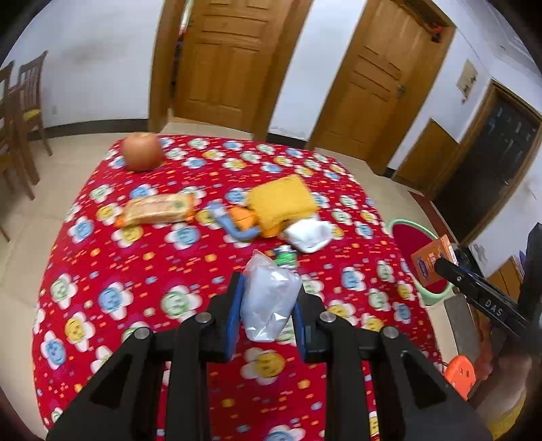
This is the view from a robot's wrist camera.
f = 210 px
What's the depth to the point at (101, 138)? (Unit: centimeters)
118.3
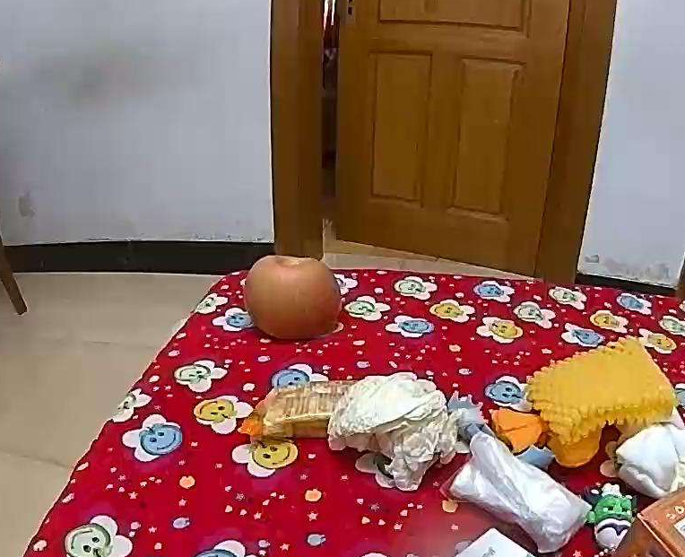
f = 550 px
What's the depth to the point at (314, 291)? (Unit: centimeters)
42.1
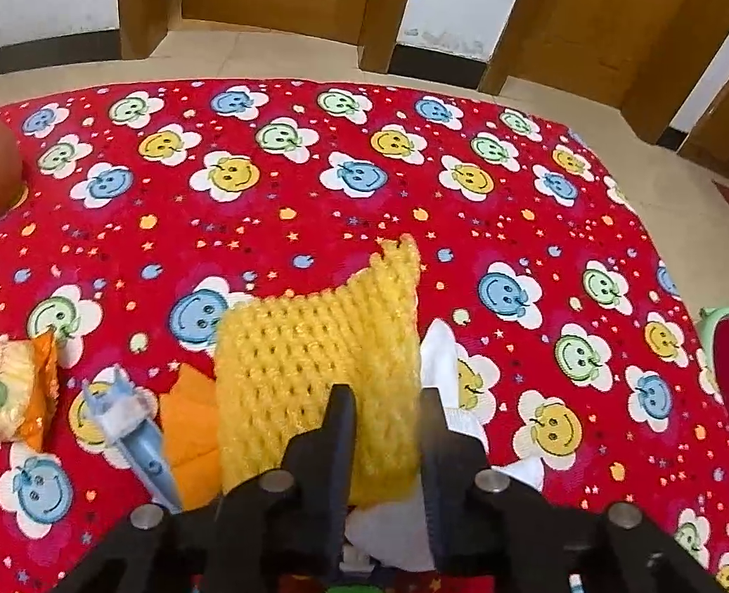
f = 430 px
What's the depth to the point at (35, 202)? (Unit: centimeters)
18.8
